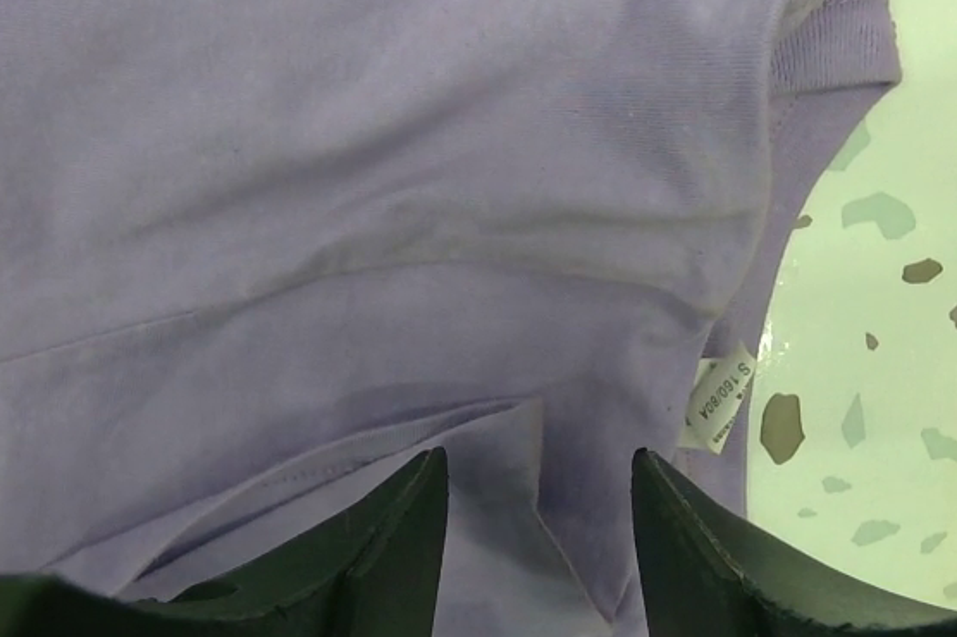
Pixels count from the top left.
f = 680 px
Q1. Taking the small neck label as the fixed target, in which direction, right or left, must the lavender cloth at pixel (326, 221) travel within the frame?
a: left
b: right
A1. b

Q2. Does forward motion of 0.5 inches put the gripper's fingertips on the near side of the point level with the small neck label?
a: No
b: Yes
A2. b

